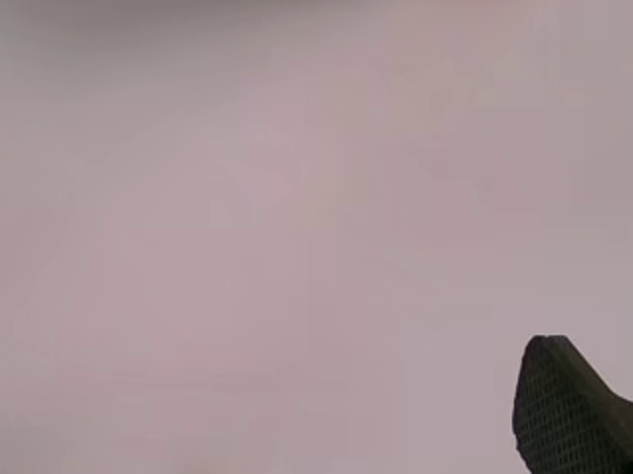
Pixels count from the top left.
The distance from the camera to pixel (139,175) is 248 millimetres.
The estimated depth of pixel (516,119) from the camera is 239 millimetres.
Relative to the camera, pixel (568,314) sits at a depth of 232 millimetres.
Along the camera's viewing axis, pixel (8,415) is 241 millimetres out.
